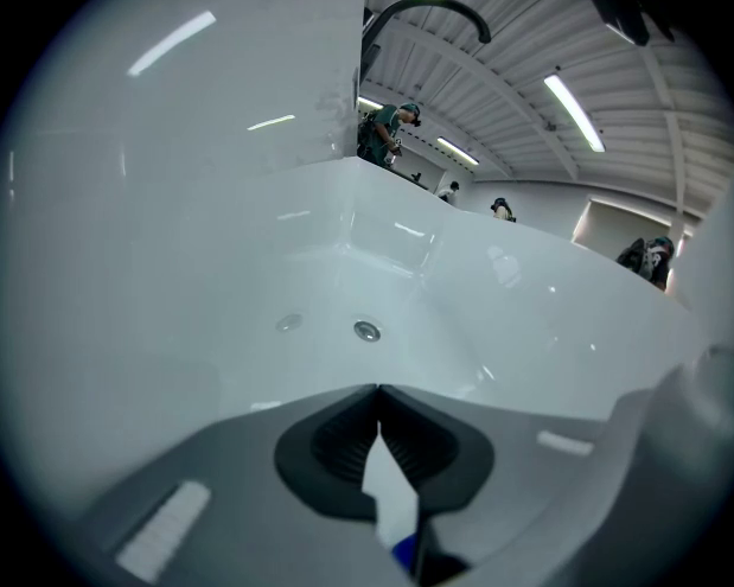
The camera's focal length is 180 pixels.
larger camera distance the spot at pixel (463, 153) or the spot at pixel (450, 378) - the spot at pixel (463, 153)
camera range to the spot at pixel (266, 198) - 40.6 centimeters
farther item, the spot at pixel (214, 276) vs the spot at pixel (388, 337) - the spot at pixel (388, 337)
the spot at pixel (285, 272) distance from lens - 46.6 centimeters
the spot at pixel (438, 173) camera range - 467.0 centimeters
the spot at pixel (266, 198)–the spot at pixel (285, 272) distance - 20.5 centimeters
